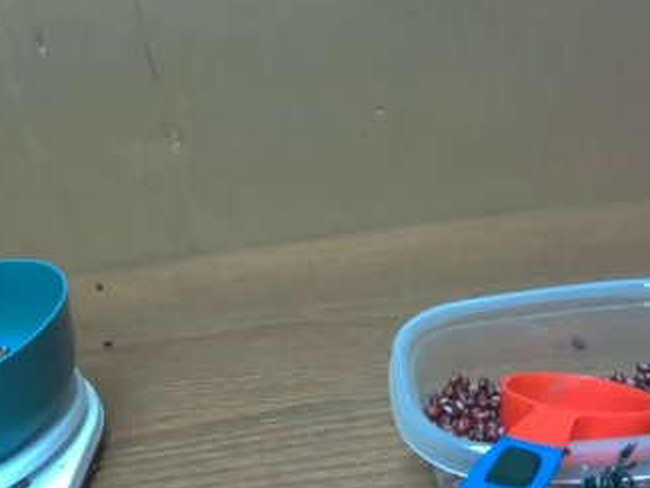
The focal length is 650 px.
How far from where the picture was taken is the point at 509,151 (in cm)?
59.6

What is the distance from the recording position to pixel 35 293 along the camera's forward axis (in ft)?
1.343

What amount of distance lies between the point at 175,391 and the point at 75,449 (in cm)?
9.0

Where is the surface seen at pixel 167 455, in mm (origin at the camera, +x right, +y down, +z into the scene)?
(-95, 127, 377)

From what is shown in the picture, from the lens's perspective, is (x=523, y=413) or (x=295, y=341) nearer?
(x=523, y=413)

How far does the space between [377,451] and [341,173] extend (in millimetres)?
307

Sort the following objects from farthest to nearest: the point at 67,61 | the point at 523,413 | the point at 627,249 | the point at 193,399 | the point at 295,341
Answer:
the point at 67,61, the point at 627,249, the point at 295,341, the point at 193,399, the point at 523,413

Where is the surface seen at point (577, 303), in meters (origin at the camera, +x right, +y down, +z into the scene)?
(0.125, 0.030, 0.339)

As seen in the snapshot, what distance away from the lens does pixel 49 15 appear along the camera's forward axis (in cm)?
55.2

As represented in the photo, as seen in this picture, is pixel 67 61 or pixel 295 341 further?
pixel 67 61

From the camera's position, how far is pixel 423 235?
602 mm

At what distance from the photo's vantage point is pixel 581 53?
56.1 cm

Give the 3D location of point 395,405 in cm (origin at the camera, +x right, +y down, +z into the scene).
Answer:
(2.9, 7.0, 28.2)

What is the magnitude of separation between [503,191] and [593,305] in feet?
0.932

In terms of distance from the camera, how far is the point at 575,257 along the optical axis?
52.4 cm

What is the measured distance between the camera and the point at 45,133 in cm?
59.5

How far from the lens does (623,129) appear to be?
585 mm

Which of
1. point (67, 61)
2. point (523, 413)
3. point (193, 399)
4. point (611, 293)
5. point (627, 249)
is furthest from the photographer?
point (67, 61)

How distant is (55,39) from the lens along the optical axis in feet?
1.837

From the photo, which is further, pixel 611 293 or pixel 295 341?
pixel 295 341

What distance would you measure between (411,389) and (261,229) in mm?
368

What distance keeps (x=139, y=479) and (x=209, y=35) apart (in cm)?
37.3

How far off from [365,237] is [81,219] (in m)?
0.282
